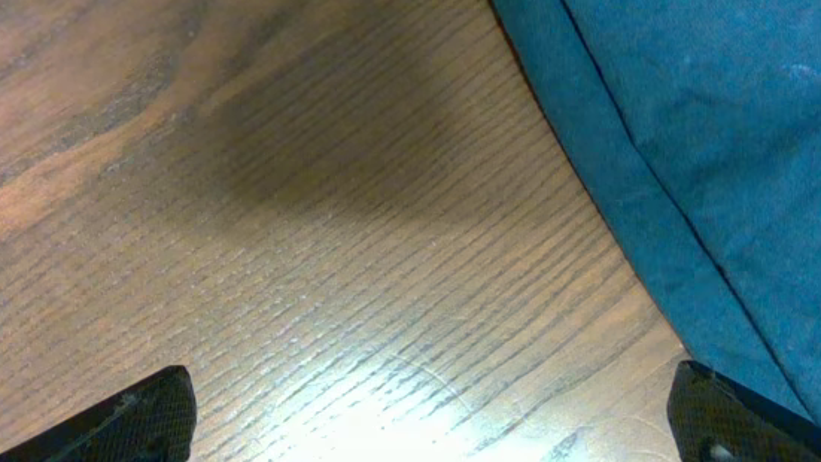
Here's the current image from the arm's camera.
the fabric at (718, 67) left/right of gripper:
right
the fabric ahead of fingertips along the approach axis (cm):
11.9
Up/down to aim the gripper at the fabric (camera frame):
up
